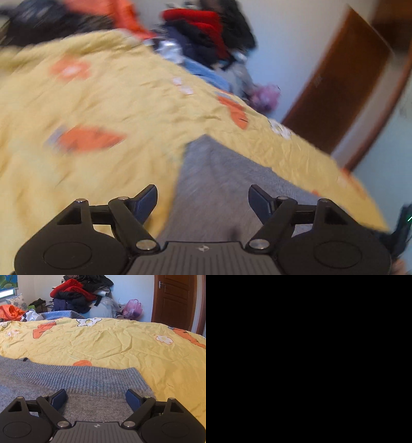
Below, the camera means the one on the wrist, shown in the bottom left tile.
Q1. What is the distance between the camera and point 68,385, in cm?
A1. 15.0 centimeters

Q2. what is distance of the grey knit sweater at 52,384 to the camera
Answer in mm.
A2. 153 millimeters

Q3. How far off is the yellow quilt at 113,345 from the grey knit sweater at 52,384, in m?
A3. 0.175 meters

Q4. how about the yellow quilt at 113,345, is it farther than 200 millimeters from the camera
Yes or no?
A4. Yes

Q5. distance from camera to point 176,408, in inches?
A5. 2.8 inches

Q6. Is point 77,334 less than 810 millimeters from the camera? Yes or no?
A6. Yes

